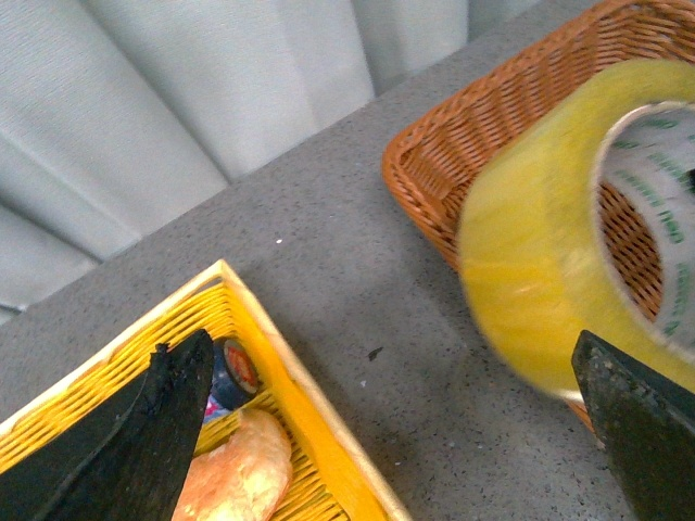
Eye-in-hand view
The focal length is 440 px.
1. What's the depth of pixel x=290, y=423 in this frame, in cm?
~28.4 cm
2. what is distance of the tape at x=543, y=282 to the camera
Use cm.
~15.5 cm
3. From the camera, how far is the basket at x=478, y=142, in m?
~0.332 m
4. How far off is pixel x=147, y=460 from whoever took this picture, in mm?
~73 mm
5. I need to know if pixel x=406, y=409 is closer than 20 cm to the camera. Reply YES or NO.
NO
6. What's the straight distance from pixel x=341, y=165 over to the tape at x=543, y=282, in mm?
~266 mm
